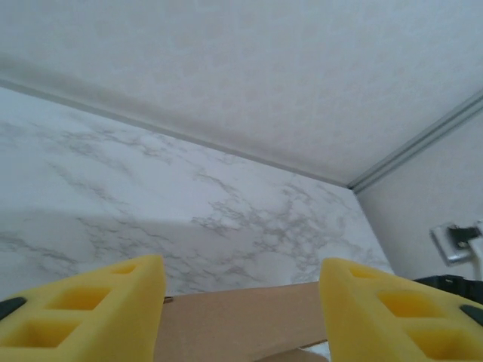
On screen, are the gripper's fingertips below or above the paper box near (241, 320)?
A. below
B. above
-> B.
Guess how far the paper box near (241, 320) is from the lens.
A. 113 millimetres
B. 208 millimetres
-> B.
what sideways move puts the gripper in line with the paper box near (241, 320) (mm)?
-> left 1 millimetre
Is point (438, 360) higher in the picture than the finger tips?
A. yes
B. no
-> B.
